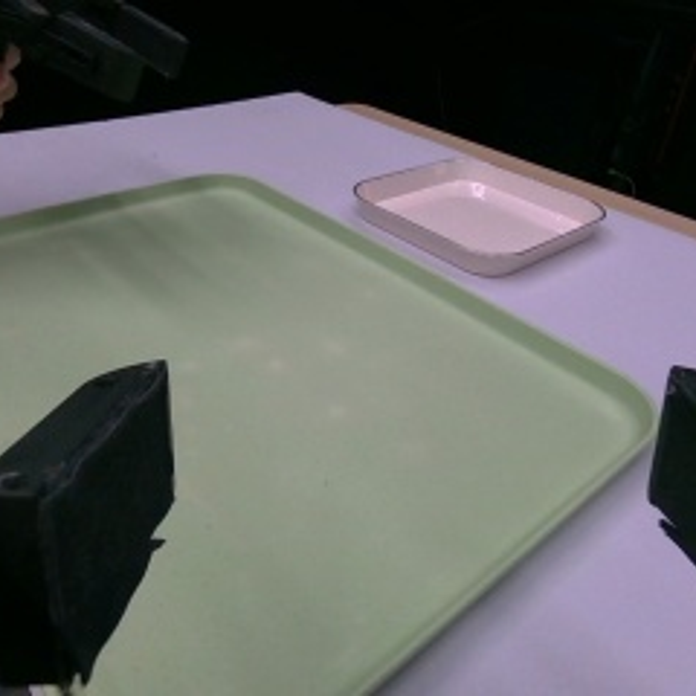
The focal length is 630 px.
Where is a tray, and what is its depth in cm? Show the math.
Location: (477, 213)
Edge pixels: (372, 180), (567, 248)
Size in the image = sqrt((567 - 372)**2 + (248 - 180)**2) = 207 px
Real size ~ 16.0 cm
Depth = focal length * real size / size in the image = 630 * 16.0 / 207 = 48.7 cm
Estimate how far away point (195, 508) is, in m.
0.240
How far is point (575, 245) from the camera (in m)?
0.458
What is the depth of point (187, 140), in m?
0.603
